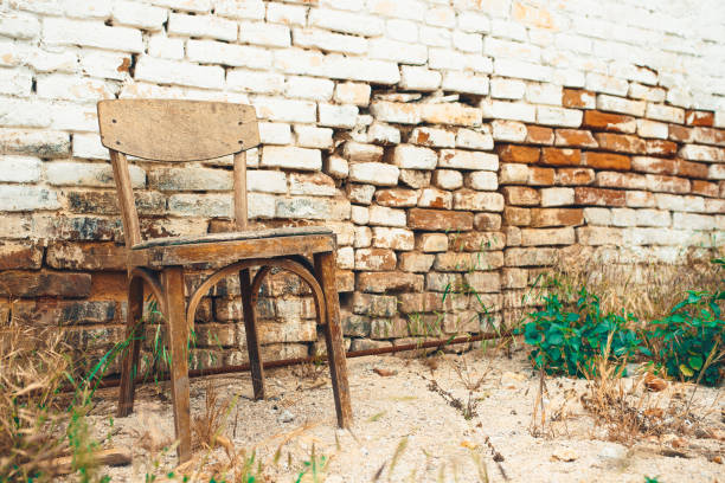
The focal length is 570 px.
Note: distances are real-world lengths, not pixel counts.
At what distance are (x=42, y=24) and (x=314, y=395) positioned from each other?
5.81 feet

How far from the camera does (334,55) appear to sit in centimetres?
262

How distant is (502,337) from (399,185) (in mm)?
934

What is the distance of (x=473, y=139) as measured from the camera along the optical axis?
2902mm

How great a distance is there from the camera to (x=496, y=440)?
1806mm

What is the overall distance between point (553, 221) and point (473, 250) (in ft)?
1.69

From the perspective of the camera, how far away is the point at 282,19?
2.51 m

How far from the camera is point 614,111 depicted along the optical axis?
322 cm

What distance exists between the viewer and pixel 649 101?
10.9ft

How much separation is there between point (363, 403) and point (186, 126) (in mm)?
1235

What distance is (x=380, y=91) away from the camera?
2756 mm

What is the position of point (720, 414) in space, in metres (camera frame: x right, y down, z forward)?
(1.26, 0.61, 2.02)

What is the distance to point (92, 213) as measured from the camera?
2.25 meters

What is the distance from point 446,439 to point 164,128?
1475mm

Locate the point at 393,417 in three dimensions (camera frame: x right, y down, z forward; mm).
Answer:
(110, 615, 2006)

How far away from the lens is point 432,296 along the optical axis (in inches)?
112

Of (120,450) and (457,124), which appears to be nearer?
(120,450)

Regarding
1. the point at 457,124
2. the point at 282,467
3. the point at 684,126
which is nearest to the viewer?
the point at 282,467

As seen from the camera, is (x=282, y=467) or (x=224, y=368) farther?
(x=224, y=368)

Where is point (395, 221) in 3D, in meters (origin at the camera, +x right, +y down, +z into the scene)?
(0.16, -0.09, 2.76)

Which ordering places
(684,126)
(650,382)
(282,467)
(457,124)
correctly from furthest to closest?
(684,126), (457,124), (650,382), (282,467)

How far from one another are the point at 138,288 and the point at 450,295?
152cm

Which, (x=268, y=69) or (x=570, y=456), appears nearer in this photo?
(x=570, y=456)
